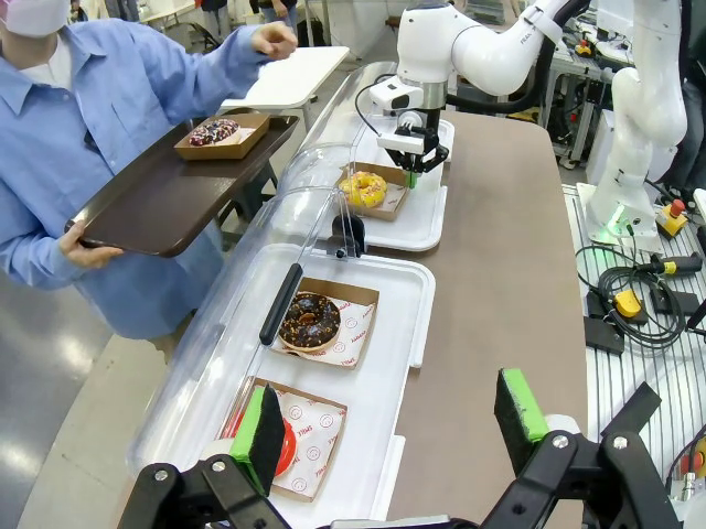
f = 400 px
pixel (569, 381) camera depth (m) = 0.504
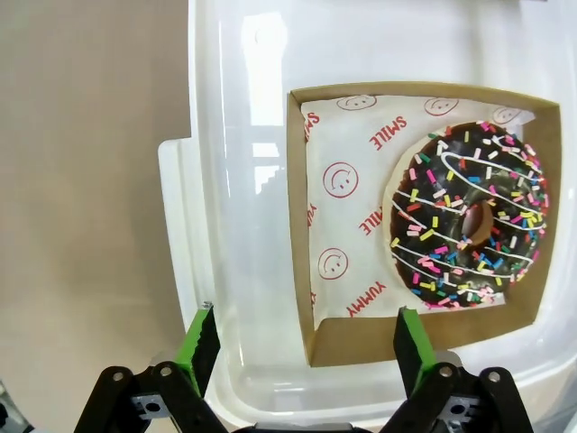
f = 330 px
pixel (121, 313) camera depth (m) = 0.195
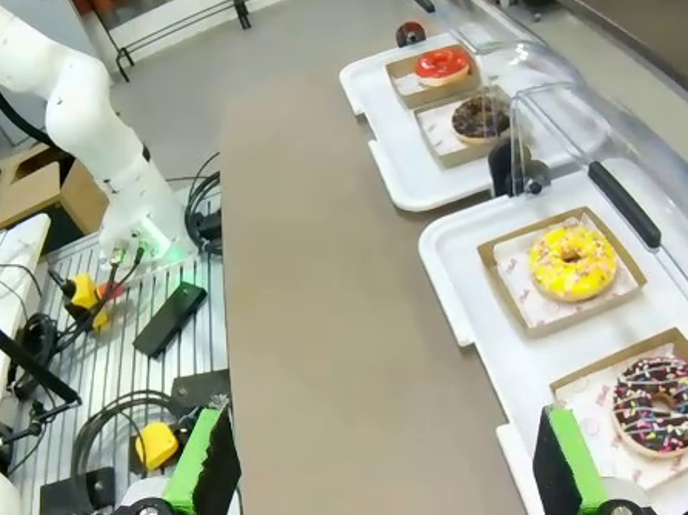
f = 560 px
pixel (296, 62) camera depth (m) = 3.224
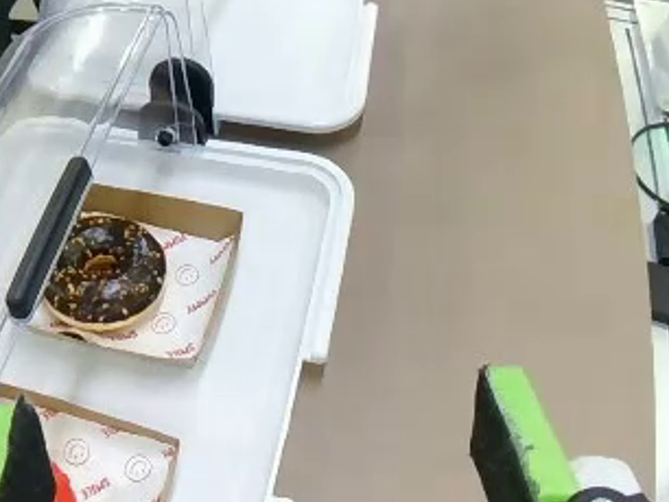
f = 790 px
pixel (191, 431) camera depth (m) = 0.512
